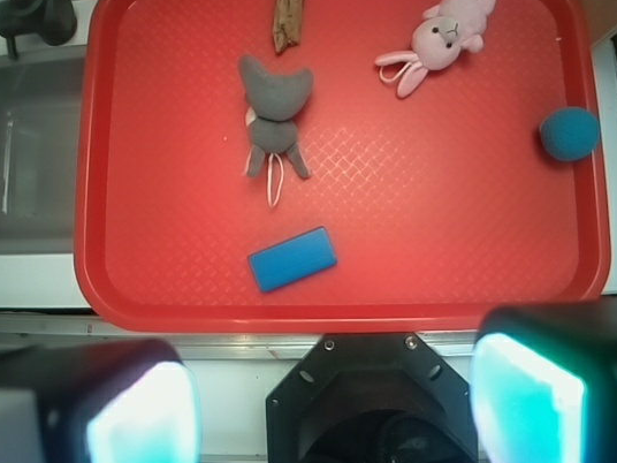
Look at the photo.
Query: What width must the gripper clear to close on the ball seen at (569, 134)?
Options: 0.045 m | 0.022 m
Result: 0.045 m
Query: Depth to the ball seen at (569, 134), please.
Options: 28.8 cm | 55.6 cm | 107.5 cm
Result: 28.8 cm
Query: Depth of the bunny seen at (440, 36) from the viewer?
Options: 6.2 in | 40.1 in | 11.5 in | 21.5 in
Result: 11.5 in
